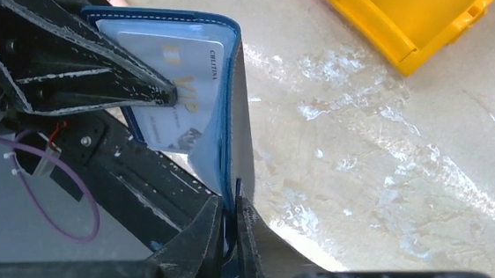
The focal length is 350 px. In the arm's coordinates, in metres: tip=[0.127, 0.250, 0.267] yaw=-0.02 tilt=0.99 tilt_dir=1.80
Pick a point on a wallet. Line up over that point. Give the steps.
Wallet: at (194, 47)
Spot straight below the gripper: (312, 194)
Offset right in the picture ~ -0.019 m
Offset up in the picture ~ 0.073 m
Picture right, in the arm's axes = (cos(yaw), sin(yaw)) = (cos(-0.02), sin(-0.02)) = (1.000, -0.020)
Picture up, in the arm's axes = (-sin(yaw), cos(yaw)) = (0.020, 1.000)
Move = offset right * picture right + offset up * picture up = -0.019 * (1.000, -0.020) + 0.073 * (0.020, 1.000) = (-0.018, 0.073) m
New position = tip + move = (0.127, 0.250) + (-0.018, 0.073) = (0.109, 0.323) m
Length of the move = sqrt((-0.018)**2 + 0.073**2) = 0.075 m
Lined up before the move (within 0.02 m)? 0.075 >= 0.02, so no
